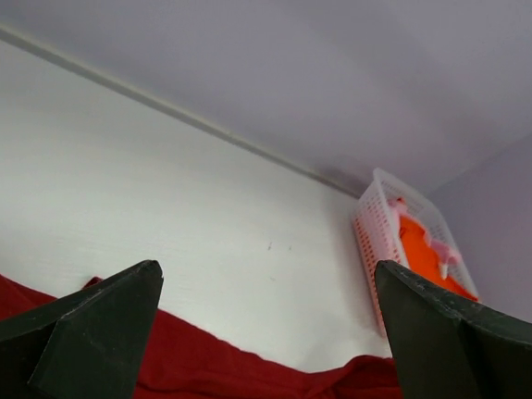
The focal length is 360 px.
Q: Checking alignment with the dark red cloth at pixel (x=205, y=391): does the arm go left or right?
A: left
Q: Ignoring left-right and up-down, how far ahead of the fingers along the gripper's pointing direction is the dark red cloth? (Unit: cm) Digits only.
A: 1.1
